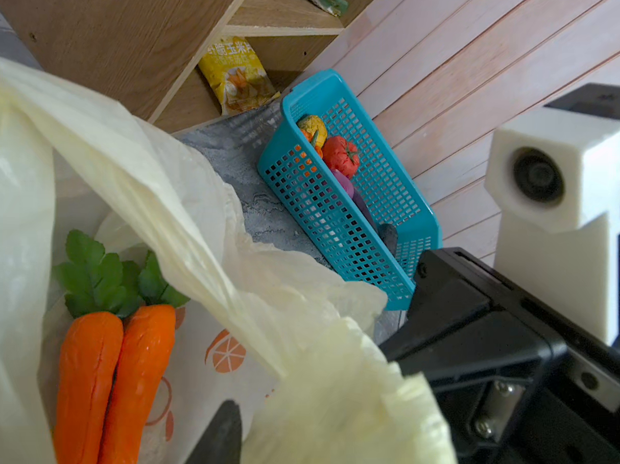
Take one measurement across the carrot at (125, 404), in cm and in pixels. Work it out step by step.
Actual span ≈ 2.4 cm
Endpoints: (109, 401), (150, 411)
Span in the image = √((150 - 109)² + (411 - 401)²) = 42 px
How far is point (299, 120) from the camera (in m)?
0.59
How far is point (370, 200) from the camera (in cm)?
67.6
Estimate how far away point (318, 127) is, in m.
0.58
